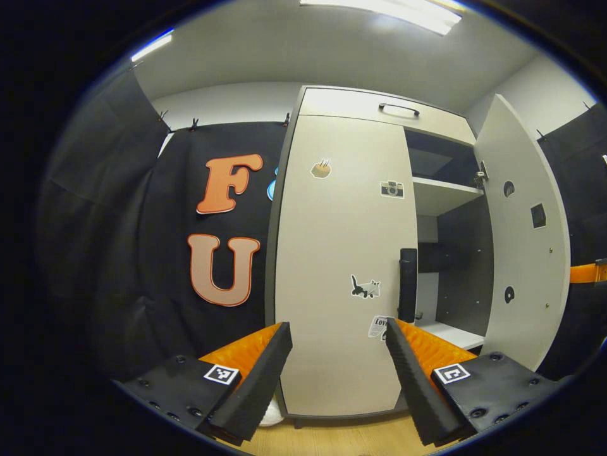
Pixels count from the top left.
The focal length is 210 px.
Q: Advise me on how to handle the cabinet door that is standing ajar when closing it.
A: Push it gently, keeping fingers clear.
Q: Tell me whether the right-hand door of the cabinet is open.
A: Yes, it's open.
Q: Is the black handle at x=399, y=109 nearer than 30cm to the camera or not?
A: no
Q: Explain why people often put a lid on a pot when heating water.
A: A lid traps heat and steam, so the water boils faster and uses less energy.
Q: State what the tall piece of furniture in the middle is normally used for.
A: Storing clothes or household items.
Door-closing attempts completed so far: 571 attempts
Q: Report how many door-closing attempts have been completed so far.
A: 571 attempts
